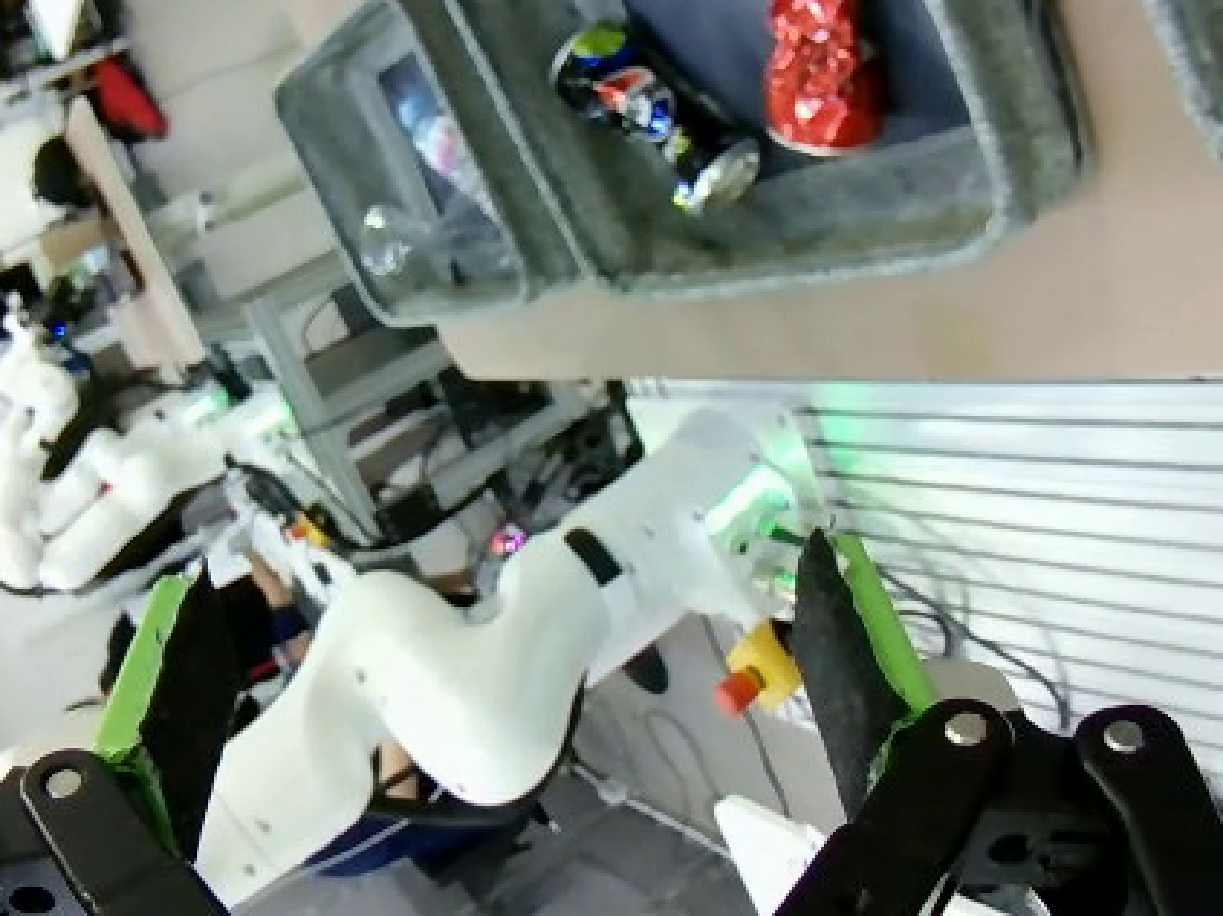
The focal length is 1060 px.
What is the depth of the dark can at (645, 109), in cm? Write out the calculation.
True size ≈ 11.9 cm
Edge pixels: (571, 41), (740, 195)
Size in the image = √((740 − 571)² + (195 − 41)²) = 229 px
Depth = focal length × true size ÷ size in the image = 1060 × 11.9 ÷ 229 = 55.1 cm
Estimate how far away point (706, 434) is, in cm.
91.8
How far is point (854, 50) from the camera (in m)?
0.410
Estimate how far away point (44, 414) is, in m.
2.193
